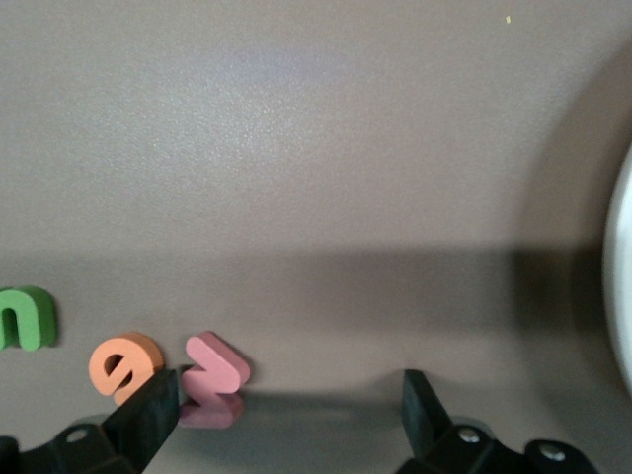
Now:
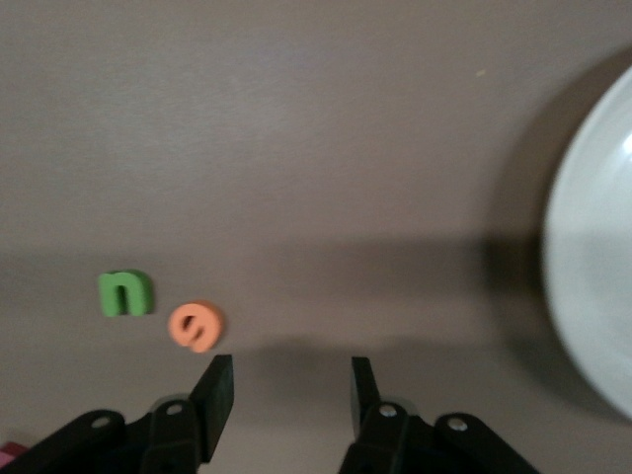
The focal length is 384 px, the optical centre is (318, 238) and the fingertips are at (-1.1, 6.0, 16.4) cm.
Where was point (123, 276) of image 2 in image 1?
[14, 295]
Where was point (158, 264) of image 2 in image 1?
[68, 280]
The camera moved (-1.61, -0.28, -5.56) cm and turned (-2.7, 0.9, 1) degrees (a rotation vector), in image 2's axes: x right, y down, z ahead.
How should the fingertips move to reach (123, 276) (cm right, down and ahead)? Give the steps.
In image 1: (14, 295)
Lens distortion: small
Without the rotation = (14, 295) rotated by (2.7, -0.9, -1) degrees = (7, 283)
Disparity in x = 7 - 123 = -116 px
Pixels from centre = 7 - 318 = -311 px
Depth = (focal length * move right - pixels from centre * move ahead) / disparity = (384 * (-1.61) - (-311) * (-5.56)) / (-116) = (-618.24 - 1729.16) / (-116) = -2347.4 / (-116) = 20.2 cm
Right of the camera = (x - centre x) * depth / focal length = (123 - 318) * 20.2 / 384 = -10.3 cm
Down from the camera = (y - centre y) * depth / focal length = (276 - 238) * 20.2 / 384 = 2.0 cm
Offset = (right, down, depth) - fingertips = (-10.3, 2.0, 20.2) - (-1.1, 6.0, 16.4) = (-9.2, -4.0, 3.8) cm
Is that point where the fingertips would close? no
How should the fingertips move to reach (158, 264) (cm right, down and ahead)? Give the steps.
In image 1: (68, 280)
Lens distortion: small
Without the rotation = (68, 280) rotated by (2.7, -0.9, -1) degrees = (61, 267)
Disparity in x = 61 - 158 = -97 px
Pixels from centre = 61 - 318 = -257 px
Depth = (focal length * move right - pixels from centre * move ahead) / disparity = (384 * (-1.61) - (-257) * (-5.56)) / (-97) = (-618.24 - 1428.92) / (-97) = -2047.16 / (-97) = 21.1 cm
Right of the camera = (x - centre x) * depth / focal length = (158 - 318) * 21.1 / 384 = -8.8 cm
Down from the camera = (y - centre y) * depth / focal length = (264 - 238) * 21.1 / 384 = 1.4 cm
Offset = (right, down, depth) - fingertips = (-8.8, 1.4, 21.1) - (-1.1, 6.0, 16.4) = (-7.7, -4.6, 4.7) cm
Is that point where the fingertips would close? no
